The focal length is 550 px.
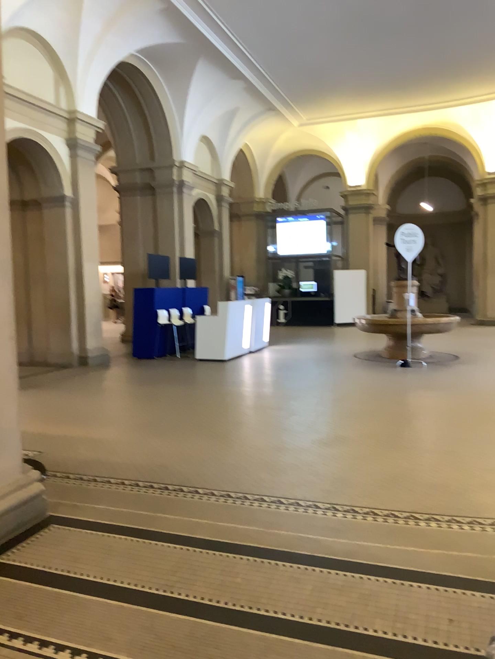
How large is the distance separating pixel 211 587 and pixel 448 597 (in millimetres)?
1100

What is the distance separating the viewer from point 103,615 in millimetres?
2434

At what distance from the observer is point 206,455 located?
4.59 meters

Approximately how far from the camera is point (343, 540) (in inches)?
123

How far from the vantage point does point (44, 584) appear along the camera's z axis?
2707 mm

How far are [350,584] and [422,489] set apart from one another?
53.7 inches

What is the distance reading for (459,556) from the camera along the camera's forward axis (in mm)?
2873

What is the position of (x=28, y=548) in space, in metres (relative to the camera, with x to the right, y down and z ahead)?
(-1.22, 1.27, 3.08)

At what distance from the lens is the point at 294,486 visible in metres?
3.95

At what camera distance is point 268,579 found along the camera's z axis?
8.91 ft

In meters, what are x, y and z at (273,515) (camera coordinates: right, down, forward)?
(0.17, 1.22, 3.49)

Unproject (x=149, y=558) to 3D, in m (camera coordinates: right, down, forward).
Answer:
(-0.52, 1.27, 2.94)

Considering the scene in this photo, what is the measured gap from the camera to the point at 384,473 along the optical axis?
4117 mm

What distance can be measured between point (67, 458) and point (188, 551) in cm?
187

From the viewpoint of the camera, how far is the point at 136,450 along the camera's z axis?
467cm
